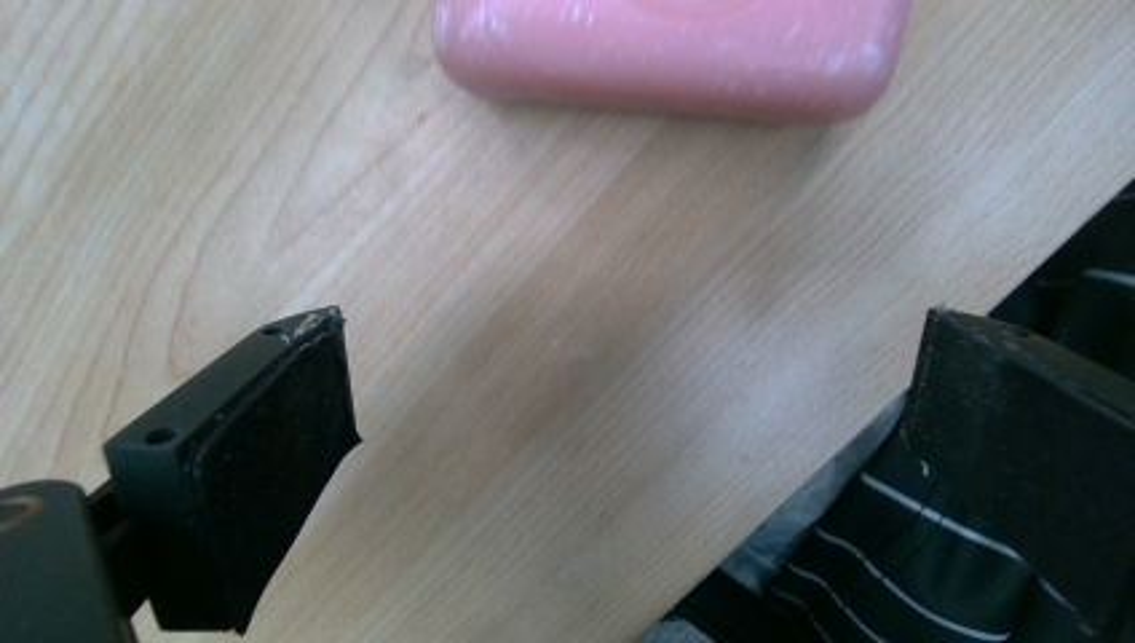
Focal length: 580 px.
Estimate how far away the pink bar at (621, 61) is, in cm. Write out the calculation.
True size: about 7.4 cm
Opposite edges: (440, 61), (898, 61)
Apparent size = 898 - 440 = 458 px
Distance = focal length * true size / apparent size = 580 * 7.4 / 458 = 9.4 cm
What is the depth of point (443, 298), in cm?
12.8
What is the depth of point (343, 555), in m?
0.143
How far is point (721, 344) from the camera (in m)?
0.129
